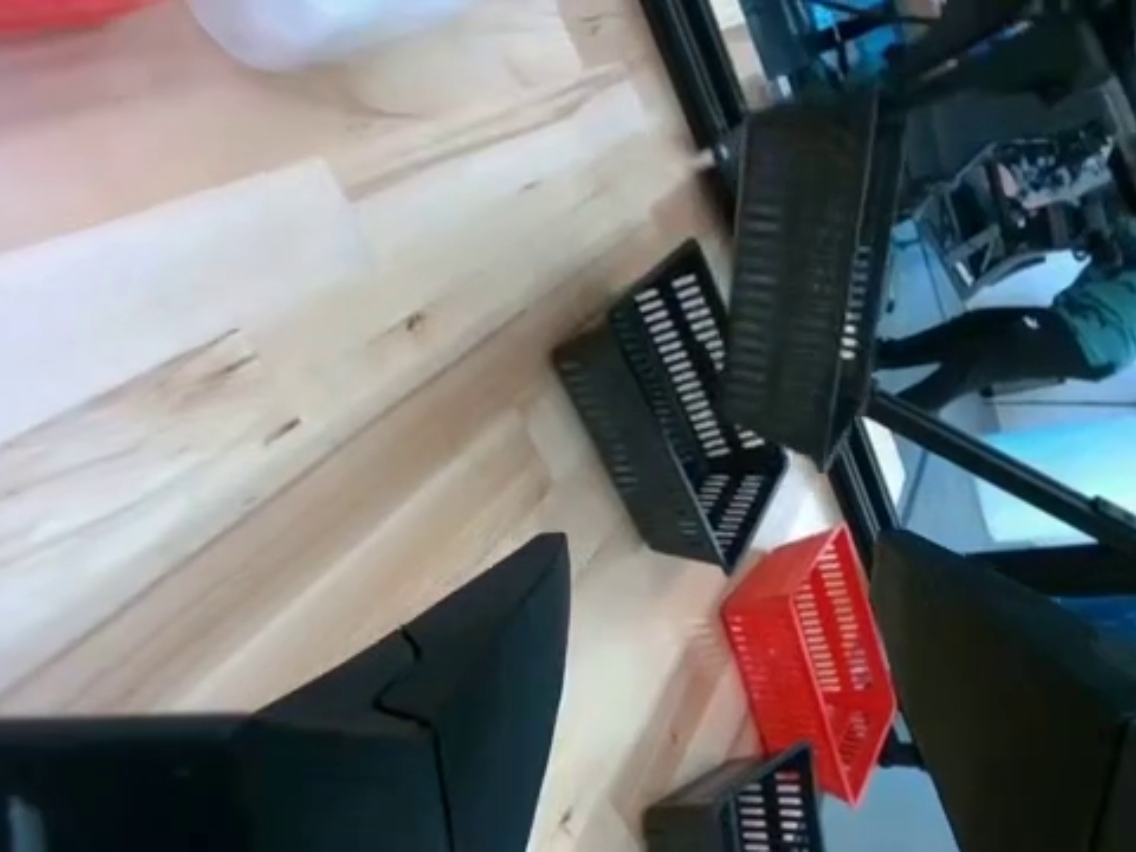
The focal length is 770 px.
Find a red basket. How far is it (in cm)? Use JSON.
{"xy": [794, 649], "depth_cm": 47.8}
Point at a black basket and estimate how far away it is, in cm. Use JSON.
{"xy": [767, 805], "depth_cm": 45.4}
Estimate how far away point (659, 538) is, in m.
0.430
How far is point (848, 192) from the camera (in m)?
0.304
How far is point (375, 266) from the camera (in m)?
0.318
